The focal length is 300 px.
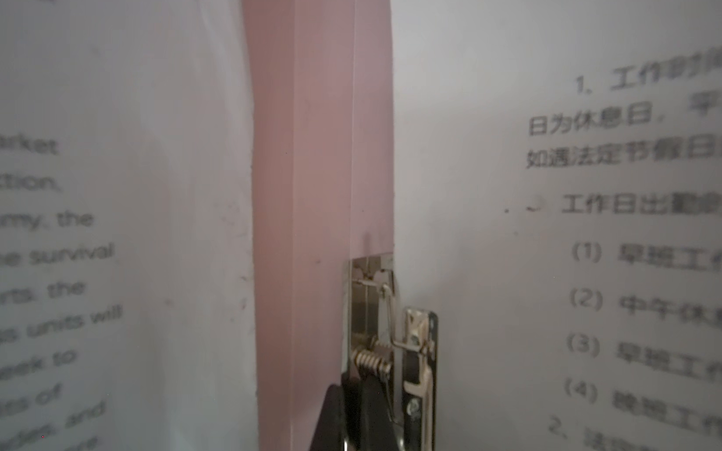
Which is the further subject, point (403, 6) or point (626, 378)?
point (403, 6)

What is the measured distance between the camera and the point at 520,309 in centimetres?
8.4

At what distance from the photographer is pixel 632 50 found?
65 millimetres

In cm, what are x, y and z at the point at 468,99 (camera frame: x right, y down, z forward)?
(2.9, -3.2, 8.4)

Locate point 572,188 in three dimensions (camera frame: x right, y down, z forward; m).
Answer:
(0.049, -0.008, 0.072)

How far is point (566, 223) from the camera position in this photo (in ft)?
0.245

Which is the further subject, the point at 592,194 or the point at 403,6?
the point at 403,6

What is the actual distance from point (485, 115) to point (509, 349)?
61 millimetres

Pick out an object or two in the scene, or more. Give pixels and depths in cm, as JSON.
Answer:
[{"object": "silver clip", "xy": [381, 329], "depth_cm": 10.2}]

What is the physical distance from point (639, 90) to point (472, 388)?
0.263 feet

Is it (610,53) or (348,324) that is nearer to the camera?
(610,53)

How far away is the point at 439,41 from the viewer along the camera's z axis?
0.292ft

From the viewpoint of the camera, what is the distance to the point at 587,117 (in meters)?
0.070

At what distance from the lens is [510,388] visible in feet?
0.282

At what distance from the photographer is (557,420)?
0.261 feet

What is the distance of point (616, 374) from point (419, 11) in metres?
0.103

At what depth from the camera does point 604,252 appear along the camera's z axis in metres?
0.071

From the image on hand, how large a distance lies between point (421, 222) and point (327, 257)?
0.042 metres
